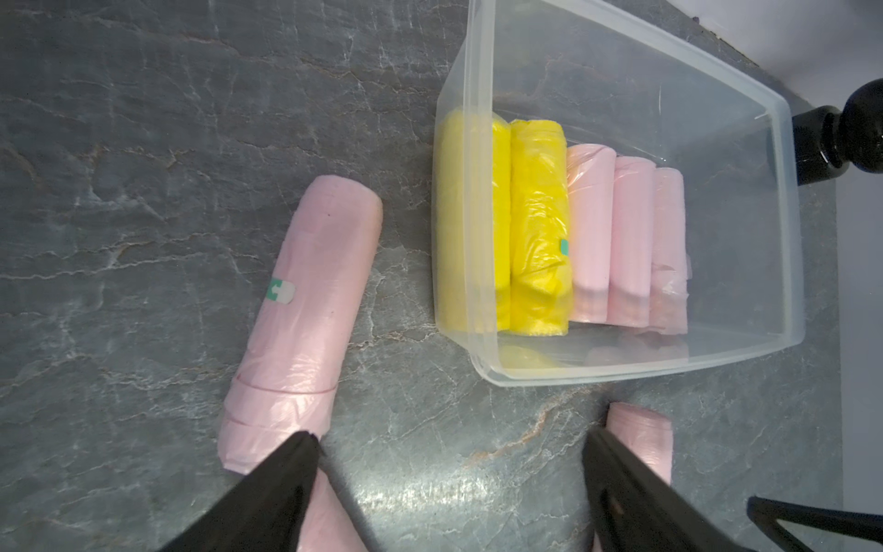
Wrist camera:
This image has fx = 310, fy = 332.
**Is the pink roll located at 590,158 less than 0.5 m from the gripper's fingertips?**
Yes.

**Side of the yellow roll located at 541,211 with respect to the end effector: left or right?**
Right.

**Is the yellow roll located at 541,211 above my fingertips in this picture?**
Yes.

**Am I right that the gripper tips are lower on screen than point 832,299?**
Yes.

